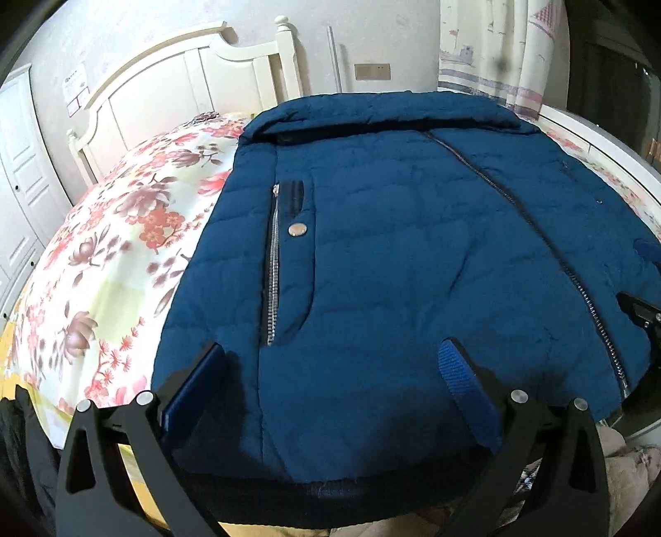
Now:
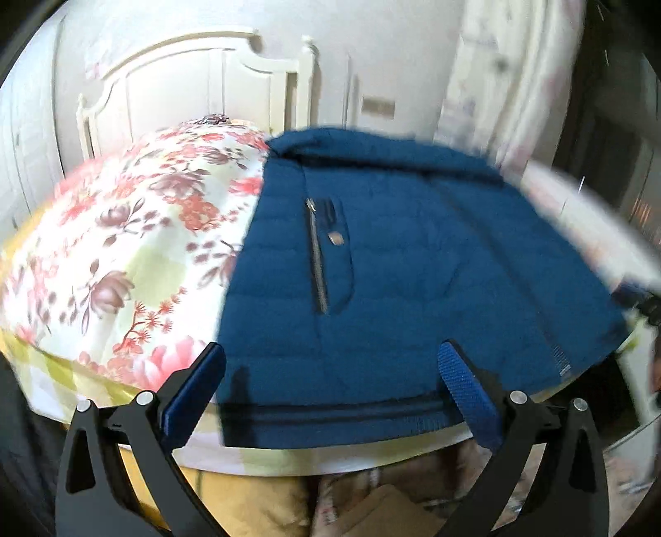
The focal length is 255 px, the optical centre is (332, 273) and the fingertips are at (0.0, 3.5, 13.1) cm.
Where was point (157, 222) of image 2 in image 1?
[118, 248]
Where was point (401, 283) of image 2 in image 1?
[381, 284]
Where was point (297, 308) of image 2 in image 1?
[238, 339]
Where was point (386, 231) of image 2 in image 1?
[368, 209]
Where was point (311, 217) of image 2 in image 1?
[274, 208]
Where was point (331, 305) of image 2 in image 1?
[279, 331]
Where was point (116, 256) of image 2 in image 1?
[81, 295]
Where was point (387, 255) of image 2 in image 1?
[366, 244]
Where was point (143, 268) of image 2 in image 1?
[105, 303]
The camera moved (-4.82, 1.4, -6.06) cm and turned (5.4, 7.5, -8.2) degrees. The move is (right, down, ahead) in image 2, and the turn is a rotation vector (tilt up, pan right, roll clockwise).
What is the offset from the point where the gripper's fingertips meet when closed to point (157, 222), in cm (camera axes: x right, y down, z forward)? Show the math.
In image 1: (118, 248)
Lens distortion: too large to triangulate
Depth ≈ 23.0 cm
Right of the camera ≈ -19.3 cm
Down from the camera ≈ -5.7 cm
From the fingertips = (right, down, depth) − fingertips = (-19.3, -5.7, 23.0) − (0.0, 3.5, 13.1) = (-19.3, -9.2, 9.9) cm
If I closed now, would that point be between the fingertips? no
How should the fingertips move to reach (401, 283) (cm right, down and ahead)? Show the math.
In image 1: (381, 284)
Lens distortion: small
With the camera's turn undone = (381, 284) rotated by (-5.4, -7.5, 8.2) degrees = (344, 312)
Parallax in x = 344 − 401 = -57 px
Pixels from centre = 344 − 332 = 12 px
Depth = (focal length × move right − pixels from centre × move ahead) ÷ parallax = (255 × (-4.82) − 12 × (-6.06)) ÷ (-57) = (-1229.1 − (-72.72)) ÷ (-57) = -1156.38 ÷ (-57) = 20.3 cm
Right of the camera ≈ 5.7 cm
Down from the camera ≈ 0.8 cm
From the fingertips = (right, down, depth) − fingertips = (5.7, 0.8, 20.3) − (0.0, 3.5, 13.1) = (5.7, -2.7, 7.2) cm
If I closed now, would that point be between the fingertips? no
